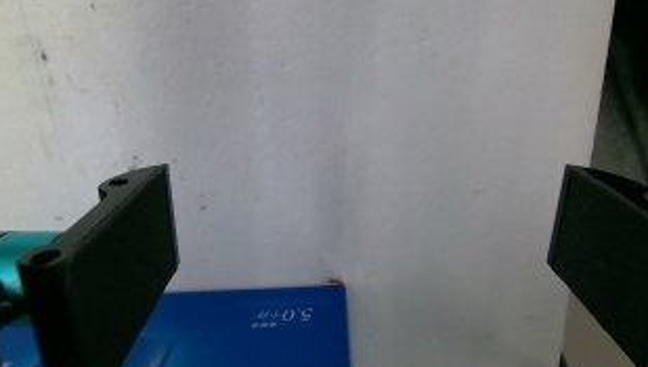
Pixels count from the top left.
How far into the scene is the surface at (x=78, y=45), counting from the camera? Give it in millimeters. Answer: 236
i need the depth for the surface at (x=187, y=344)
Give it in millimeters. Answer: 244
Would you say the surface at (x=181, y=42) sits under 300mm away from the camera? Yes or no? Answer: yes
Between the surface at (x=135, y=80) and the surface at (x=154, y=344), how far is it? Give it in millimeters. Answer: 143
